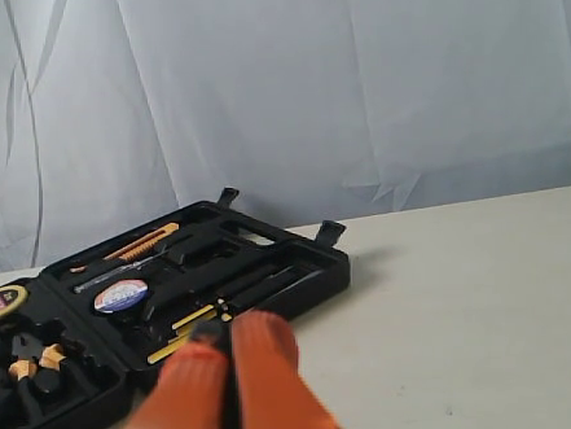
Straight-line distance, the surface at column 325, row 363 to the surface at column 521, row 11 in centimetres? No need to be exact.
43 centimetres.
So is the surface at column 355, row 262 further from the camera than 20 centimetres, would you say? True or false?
True.
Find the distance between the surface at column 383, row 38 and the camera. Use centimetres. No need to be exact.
69 centimetres.
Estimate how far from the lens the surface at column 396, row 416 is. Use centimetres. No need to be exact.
42 centimetres.
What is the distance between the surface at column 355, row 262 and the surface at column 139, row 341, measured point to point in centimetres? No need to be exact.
21 centimetres.
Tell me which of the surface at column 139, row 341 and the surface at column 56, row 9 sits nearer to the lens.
The surface at column 139, row 341.
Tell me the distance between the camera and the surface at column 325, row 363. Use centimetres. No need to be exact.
48 centimetres.
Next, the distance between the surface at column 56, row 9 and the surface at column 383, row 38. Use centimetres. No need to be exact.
36 centimetres.
